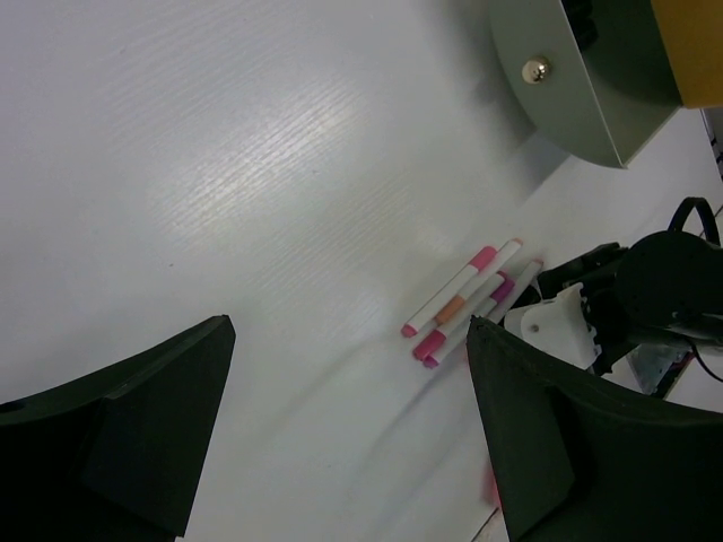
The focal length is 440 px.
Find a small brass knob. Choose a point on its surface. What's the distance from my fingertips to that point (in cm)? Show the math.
Where the fingertips would meet: pixel (345, 326), depth ≈ 14.9 cm
Small brass knob: pixel (536, 70), depth ≈ 36.6 cm
Forward = object depth - fingertip depth = 36.6 - 14.9 = 21.7 cm
Right of the fingertips ≈ 14.9 cm
Down from the fingertips ≈ -18.6 cm
Straight-line distance = √(forward² + right² + down²) = √(21.7² + 14.9² + (-18.6)²) = 32.2 cm
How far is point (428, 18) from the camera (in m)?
0.38
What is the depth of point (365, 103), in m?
0.36
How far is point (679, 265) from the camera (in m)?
0.24
